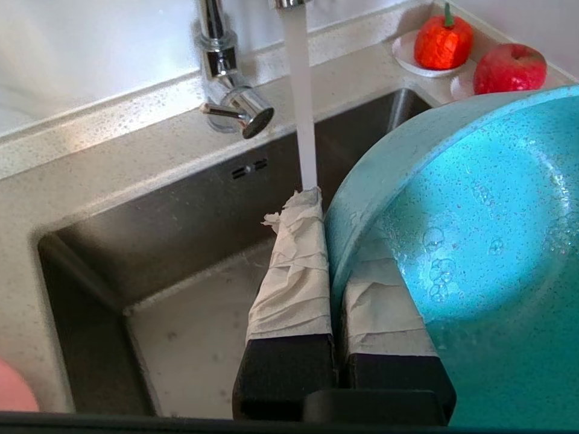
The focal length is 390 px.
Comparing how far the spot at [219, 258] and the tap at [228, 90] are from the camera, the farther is the spot at [219, 258].
